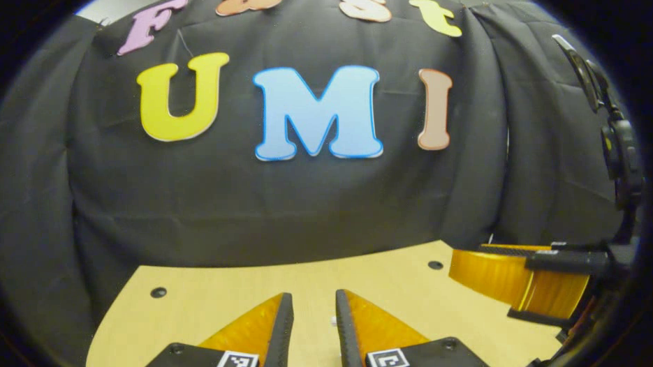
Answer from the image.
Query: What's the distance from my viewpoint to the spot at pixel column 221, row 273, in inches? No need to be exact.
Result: 23 in
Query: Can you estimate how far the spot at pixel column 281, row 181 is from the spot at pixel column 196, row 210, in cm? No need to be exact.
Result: 28 cm
